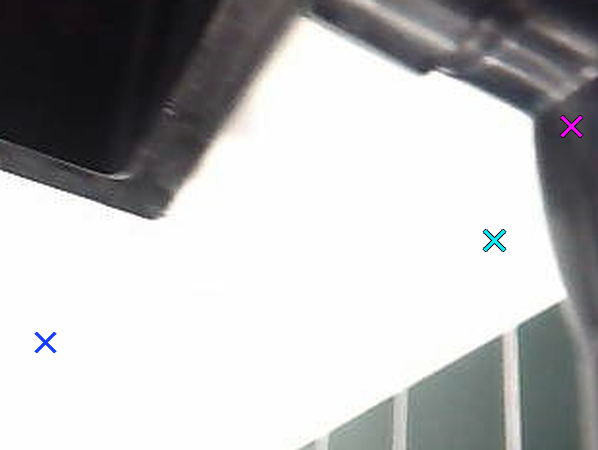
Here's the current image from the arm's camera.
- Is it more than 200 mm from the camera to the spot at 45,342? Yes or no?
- yes
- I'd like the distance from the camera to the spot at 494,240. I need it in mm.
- 354 mm, roughly.
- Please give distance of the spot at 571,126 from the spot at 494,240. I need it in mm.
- Straight line: 188 mm.
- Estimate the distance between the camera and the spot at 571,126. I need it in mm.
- I'd say 170 mm.
